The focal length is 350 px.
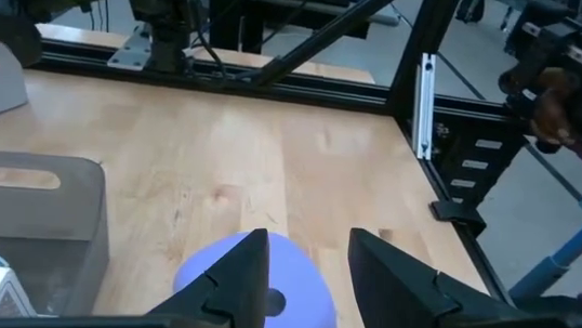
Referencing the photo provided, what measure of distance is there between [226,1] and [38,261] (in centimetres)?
69.1

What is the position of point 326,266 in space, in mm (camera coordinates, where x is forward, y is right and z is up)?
(310, 31, -92)

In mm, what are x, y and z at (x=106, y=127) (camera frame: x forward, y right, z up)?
(412, -222, 44)

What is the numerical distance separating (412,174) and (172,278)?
316mm

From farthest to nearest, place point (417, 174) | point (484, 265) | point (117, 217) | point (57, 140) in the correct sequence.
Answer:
point (417, 174) → point (57, 140) → point (484, 265) → point (117, 217)

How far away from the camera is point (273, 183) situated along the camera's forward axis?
15.23 inches

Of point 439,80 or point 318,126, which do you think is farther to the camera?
point 439,80

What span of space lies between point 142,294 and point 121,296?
1.5 centimetres

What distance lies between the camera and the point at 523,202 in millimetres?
1858

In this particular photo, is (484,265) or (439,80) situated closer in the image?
(484,265)

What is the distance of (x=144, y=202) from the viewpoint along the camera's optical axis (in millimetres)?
330

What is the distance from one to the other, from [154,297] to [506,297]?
1.005ft

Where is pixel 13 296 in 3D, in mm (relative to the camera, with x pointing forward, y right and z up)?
(167, -141, -67)

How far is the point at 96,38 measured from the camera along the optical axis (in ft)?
1.945

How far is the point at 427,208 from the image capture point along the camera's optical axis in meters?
0.402

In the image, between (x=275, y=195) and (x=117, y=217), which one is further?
(x=275, y=195)

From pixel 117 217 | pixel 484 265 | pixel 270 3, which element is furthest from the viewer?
pixel 270 3

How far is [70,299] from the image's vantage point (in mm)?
199

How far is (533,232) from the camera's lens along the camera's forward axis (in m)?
1.685

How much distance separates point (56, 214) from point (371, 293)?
270 mm

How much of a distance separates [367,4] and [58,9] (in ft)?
1.170

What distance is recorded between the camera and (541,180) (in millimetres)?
2082

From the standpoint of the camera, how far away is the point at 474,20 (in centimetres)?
482.9
